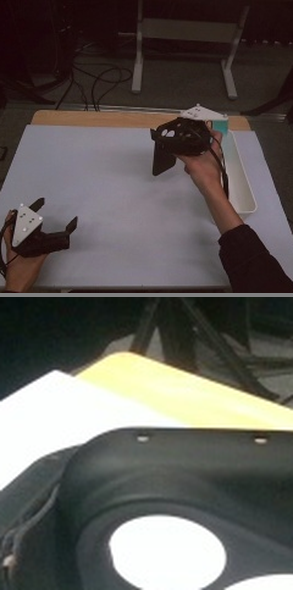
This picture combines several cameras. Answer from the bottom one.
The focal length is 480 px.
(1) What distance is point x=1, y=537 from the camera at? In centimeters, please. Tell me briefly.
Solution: Its depth is about 7.0 centimeters.
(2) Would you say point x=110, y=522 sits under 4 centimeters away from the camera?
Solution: No
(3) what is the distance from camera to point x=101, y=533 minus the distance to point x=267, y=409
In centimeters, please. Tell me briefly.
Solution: My estimate is -42.1 centimeters.
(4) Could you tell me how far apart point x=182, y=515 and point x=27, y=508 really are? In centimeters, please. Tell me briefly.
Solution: Close to 2.3 centimeters.
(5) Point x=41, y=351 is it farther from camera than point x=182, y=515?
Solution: Yes
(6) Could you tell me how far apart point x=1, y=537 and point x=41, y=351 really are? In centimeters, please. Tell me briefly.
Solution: About 138.3 centimeters, straight-line.
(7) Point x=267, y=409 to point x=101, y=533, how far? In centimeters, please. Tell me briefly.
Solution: roughly 44.5 centimeters
